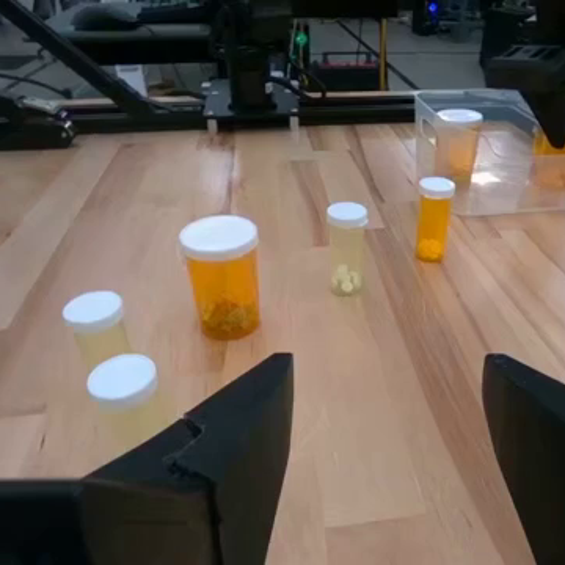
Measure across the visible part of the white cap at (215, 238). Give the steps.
Real size ~ 4.4 cm
Edge pixels: (179, 238), (256, 238)
Size in the image = 256 - 179 = 77 px
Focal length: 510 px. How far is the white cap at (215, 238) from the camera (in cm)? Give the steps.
Distance from the camera = focal length * real size / size in the image = 510 * 4.4 / 77 = 29.1 cm
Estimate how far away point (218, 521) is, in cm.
6.1
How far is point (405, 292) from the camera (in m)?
0.373
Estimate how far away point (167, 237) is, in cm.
43.9
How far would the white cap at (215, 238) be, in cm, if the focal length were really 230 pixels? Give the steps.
Distance from the camera = focal length * real size / size in the image = 230 * 4.4 / 77 = 13.1 cm
